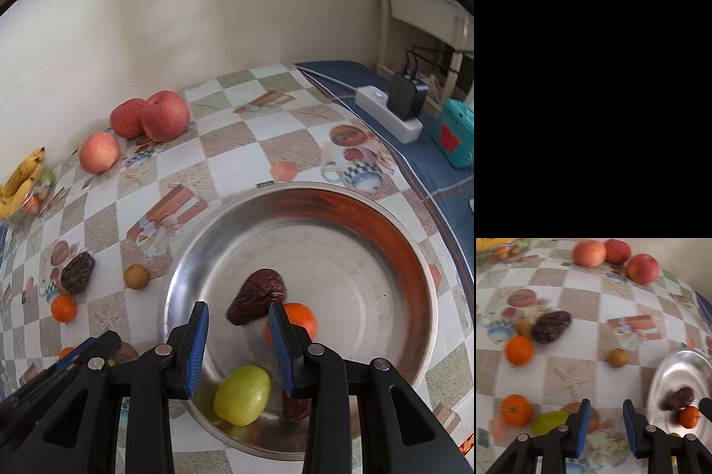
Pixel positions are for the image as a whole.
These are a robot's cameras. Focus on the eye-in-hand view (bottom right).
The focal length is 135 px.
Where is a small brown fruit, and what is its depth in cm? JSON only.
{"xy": [617, 358], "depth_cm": 16.5}
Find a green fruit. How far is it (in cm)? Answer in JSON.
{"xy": [546, 422], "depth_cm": 10.8}
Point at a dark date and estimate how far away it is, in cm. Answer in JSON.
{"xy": [551, 326], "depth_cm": 13.9}
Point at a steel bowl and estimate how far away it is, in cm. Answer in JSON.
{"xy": [679, 366], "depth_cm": 21.5}
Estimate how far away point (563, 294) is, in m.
0.186
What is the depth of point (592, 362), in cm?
17.4
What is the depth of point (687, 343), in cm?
24.7
